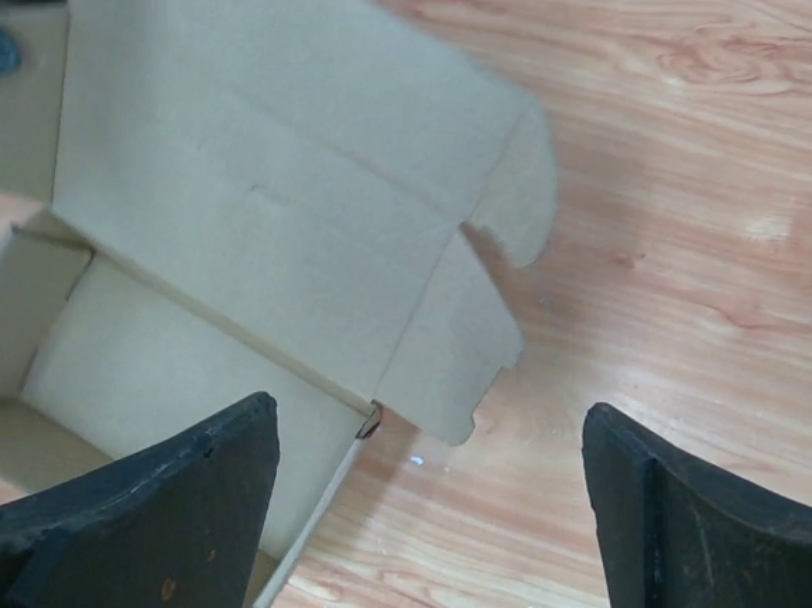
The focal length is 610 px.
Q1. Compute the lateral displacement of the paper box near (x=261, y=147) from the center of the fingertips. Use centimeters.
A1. Should be 6.6 cm left.

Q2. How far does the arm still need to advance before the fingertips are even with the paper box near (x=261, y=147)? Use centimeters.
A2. Roughly 11.6 cm ahead of the tips.

